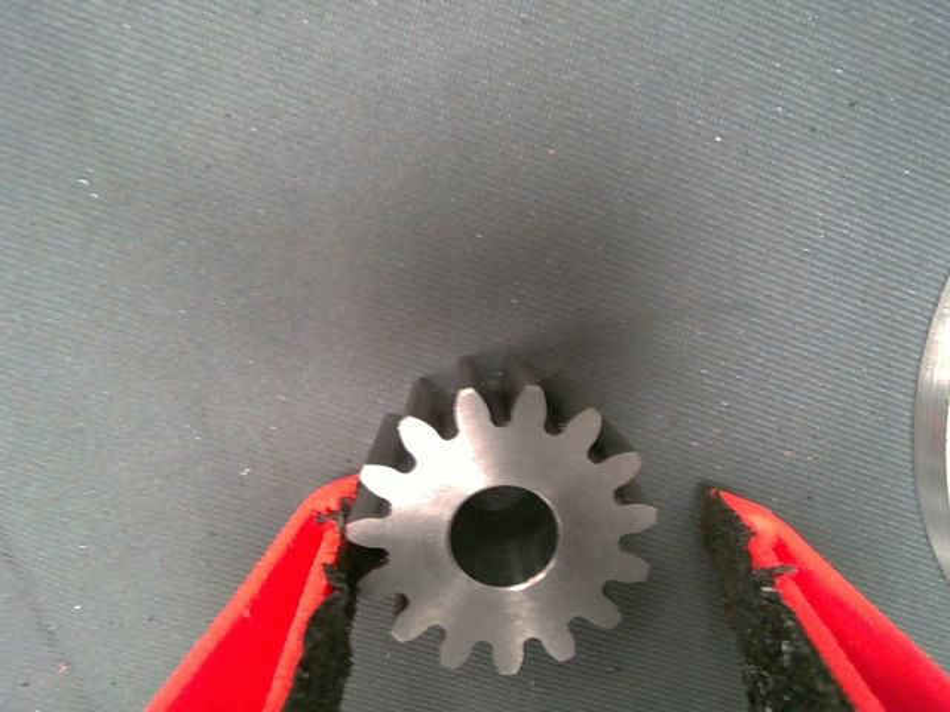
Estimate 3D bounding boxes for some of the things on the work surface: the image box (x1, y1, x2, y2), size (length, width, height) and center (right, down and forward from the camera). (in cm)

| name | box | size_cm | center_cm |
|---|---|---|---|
| metal gear | [346, 362, 656, 675] | [3.7, 3.7, 2.6] | [0.3, 2.1, 8.6] |

